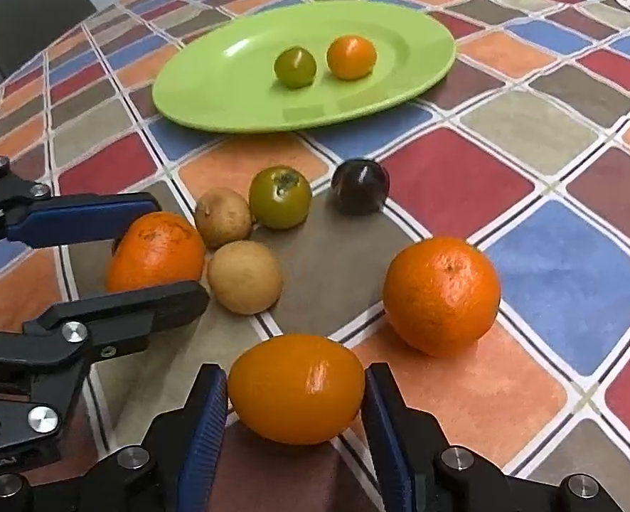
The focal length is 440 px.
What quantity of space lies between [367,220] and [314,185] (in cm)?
3.7

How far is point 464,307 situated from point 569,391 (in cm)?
5.4

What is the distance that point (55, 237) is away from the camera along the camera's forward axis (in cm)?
13.8

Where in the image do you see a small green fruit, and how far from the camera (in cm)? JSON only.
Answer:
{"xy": [295, 67], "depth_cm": 26.4}

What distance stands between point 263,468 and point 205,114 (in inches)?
7.87

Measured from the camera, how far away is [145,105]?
1.029ft

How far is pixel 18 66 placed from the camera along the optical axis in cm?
84.6

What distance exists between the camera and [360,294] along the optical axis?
0.170 meters

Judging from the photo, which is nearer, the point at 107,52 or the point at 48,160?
the point at 48,160

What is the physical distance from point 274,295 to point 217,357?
0.032 metres

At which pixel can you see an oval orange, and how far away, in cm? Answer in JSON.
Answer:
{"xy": [296, 390], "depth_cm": 10.4}

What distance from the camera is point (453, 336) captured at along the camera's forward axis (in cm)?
13.0

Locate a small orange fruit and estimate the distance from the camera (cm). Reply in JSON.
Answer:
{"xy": [352, 57], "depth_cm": 25.9}

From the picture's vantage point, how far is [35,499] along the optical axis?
6.0cm

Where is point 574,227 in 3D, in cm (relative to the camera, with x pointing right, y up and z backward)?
(11.9, 1.3, -17.5)

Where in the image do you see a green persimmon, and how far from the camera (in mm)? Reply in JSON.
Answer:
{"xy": [281, 195], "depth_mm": 183}

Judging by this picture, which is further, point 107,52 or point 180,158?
point 107,52

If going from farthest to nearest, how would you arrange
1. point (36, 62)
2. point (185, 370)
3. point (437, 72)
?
point (36, 62) > point (437, 72) > point (185, 370)

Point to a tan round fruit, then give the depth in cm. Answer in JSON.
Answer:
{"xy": [247, 277], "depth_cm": 15.6}

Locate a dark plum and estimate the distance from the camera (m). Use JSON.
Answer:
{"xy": [360, 186], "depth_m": 0.183}

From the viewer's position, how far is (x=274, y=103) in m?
0.269

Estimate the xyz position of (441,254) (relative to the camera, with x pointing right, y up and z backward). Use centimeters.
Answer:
(4.0, 0.0, -13.6)

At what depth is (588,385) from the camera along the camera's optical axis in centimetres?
12.9
